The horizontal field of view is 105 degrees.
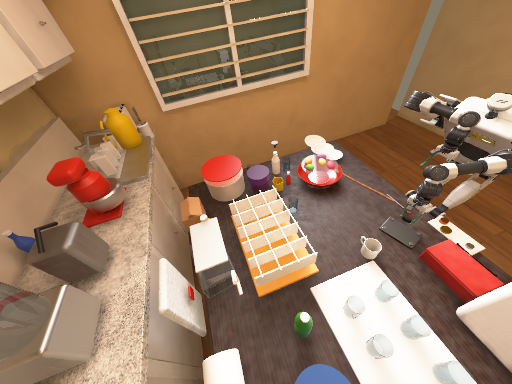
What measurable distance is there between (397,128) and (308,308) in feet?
11.907

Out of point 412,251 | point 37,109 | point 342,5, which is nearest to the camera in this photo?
point 412,251

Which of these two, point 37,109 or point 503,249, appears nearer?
point 37,109

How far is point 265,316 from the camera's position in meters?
1.029

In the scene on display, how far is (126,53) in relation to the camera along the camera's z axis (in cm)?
178.6

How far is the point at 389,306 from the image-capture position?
0.986 m

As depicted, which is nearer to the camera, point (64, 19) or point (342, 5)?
point (64, 19)

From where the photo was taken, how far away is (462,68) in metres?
2.629

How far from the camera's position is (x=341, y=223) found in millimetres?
1362

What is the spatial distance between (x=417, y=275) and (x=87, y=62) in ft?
9.653

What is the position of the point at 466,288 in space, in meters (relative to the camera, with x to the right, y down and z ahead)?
(1.004, 0.460, 0.937)

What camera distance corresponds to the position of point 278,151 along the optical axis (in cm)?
311.8

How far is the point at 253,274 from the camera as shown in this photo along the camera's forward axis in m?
1.174

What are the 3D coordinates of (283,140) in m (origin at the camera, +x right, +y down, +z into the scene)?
(0.421, -0.789, 3.011)

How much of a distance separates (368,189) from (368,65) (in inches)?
84.24

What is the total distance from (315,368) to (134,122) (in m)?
2.553

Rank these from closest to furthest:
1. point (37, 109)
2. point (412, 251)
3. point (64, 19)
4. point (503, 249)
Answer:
point (412, 251) < point (64, 19) < point (37, 109) < point (503, 249)

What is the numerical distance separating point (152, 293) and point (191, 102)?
1.901 m

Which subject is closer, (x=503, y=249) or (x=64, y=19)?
(x=64, y=19)

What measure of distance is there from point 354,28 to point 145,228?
3.022 m

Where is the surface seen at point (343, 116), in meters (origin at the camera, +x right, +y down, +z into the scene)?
(1.380, -1.191, 3.101)

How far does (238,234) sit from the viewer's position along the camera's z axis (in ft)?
4.529

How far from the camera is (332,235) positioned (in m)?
1.307
